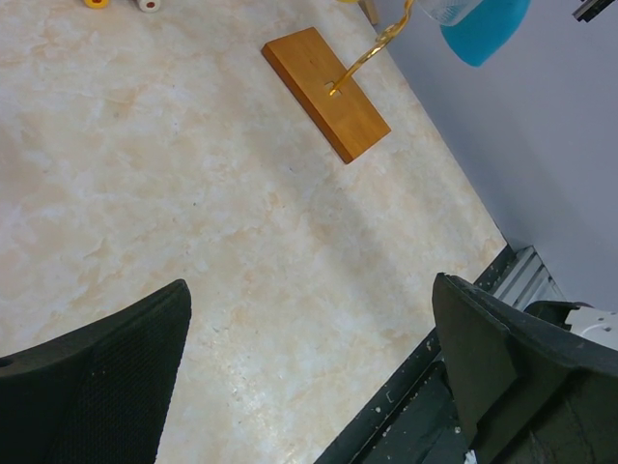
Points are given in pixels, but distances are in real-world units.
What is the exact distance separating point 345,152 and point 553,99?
1.320 ft

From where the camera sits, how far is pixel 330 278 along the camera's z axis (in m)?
0.545

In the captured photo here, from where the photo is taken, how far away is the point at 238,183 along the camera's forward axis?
0.520 m

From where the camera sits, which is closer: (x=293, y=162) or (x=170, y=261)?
(x=170, y=261)

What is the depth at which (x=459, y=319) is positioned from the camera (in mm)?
122

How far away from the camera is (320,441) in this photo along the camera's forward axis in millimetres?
461

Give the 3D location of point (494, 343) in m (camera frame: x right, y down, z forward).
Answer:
(0.044, 0.027, 0.098)

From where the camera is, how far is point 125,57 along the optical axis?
1.628 feet

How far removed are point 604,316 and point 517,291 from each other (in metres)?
0.264

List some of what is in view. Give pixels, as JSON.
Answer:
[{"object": "blue glass", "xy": [484, 23]}]

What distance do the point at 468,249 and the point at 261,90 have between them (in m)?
0.443

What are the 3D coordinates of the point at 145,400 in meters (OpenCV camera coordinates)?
(-0.042, 0.043, 0.106)

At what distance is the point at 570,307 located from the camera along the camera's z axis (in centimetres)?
53.9

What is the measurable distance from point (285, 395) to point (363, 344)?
0.131 m

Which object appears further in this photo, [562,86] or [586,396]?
[562,86]

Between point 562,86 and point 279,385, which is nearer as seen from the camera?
point 279,385

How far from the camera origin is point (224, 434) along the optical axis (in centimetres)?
41.0

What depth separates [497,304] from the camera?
0.113 meters
